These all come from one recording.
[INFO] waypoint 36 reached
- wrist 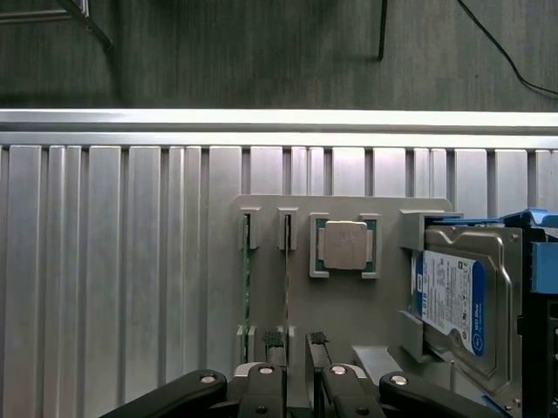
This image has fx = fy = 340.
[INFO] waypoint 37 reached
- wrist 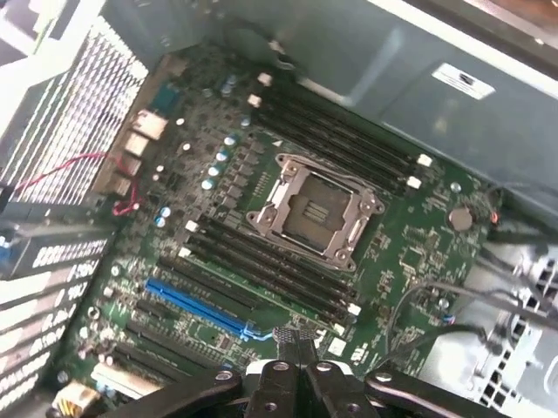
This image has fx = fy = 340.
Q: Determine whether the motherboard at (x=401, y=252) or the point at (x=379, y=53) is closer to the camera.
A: the point at (x=379, y=53)
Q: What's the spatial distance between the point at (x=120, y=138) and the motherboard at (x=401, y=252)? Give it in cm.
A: 25.1 cm
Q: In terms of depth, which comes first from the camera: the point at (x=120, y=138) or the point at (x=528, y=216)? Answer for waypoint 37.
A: the point at (x=120, y=138)
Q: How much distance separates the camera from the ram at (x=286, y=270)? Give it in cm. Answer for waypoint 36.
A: 31.1 cm
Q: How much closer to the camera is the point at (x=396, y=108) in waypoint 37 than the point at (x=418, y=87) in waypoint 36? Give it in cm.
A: 93.0 cm
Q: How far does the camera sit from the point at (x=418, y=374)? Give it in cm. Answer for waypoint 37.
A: 29.8 cm
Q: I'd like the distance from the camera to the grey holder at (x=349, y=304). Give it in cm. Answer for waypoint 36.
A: 32.3 cm
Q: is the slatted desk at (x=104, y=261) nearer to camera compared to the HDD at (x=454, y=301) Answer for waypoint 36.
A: no
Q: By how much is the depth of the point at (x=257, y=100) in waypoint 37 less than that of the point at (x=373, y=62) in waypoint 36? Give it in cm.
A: 91.2 cm
